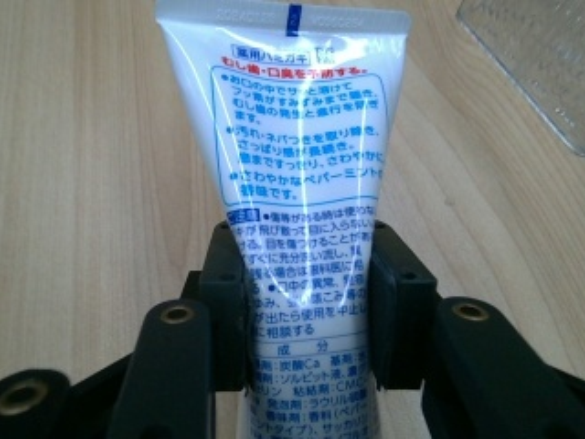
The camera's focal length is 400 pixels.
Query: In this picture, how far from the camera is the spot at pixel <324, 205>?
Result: The range from the camera to the spot at pixel <324, 205> is 81 mm.
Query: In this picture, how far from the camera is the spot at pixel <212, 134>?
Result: The range from the camera to the spot at pixel <212, 134> is 79 mm.
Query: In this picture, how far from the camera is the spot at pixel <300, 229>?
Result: The range from the camera to the spot at pixel <300, 229> is 80 mm.
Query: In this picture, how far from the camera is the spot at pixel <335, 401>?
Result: The range from the camera to the spot at pixel <335, 401> is 82 mm.
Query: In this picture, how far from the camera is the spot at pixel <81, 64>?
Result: The range from the camera to the spot at pixel <81, 64> is 182 mm.
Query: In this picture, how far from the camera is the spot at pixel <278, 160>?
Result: The range from the camera to the spot at pixel <278, 160> is 79 mm.
